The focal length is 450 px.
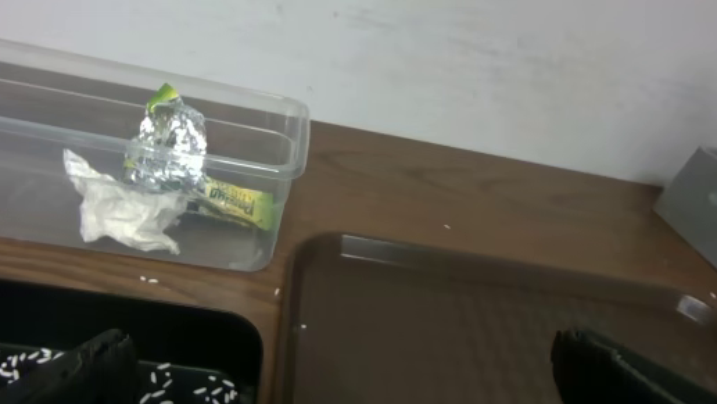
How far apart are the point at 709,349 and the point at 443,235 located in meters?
0.247

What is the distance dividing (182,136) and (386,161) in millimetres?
262

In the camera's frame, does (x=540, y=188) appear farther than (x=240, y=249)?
Yes

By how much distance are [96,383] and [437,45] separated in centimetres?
56.4

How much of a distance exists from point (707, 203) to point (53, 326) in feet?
2.213

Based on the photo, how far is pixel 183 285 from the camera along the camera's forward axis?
0.316 m

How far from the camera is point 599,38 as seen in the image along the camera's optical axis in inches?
22.97

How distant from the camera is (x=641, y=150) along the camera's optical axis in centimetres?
67.6

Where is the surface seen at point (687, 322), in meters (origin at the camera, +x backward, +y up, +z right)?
(-0.428, -0.112, 0.306)

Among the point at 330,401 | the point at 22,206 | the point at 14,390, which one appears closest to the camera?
the point at 14,390

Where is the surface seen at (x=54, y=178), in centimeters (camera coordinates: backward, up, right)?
(-28.9, 1.6, -20.1)

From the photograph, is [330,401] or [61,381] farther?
[330,401]

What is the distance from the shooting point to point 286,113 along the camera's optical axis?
38.9cm

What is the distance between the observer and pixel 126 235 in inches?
12.49

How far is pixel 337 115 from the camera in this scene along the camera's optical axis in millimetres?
613

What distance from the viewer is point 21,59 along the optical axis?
36.5cm

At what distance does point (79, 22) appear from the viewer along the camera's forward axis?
0.523 m

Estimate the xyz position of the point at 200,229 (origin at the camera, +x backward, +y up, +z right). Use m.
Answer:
(-0.325, -0.020, -0.116)

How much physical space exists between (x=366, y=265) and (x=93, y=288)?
0.204 m

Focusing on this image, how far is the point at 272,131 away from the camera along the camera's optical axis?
15.56 inches

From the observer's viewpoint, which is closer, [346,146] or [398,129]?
[346,146]

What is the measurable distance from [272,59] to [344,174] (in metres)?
0.185

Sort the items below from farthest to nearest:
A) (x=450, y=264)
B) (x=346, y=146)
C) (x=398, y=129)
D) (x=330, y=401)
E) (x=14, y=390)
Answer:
(x=398, y=129)
(x=346, y=146)
(x=450, y=264)
(x=330, y=401)
(x=14, y=390)
